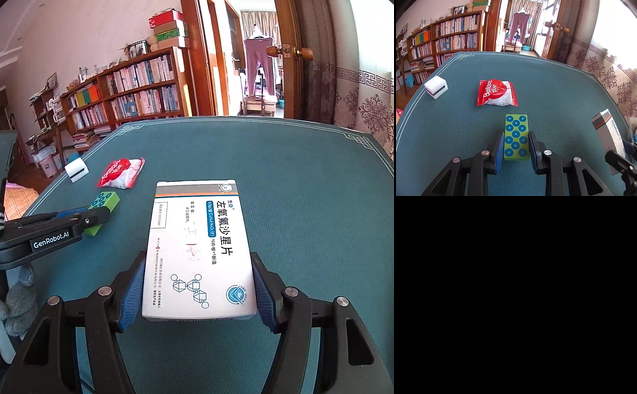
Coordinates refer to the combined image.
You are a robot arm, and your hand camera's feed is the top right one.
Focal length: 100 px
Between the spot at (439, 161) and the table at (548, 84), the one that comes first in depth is the spot at (439, 161).
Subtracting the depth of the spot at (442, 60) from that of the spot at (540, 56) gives 2001 millimetres.
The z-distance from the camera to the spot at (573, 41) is 690 millimetres.
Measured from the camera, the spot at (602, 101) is 275 millimetres away.
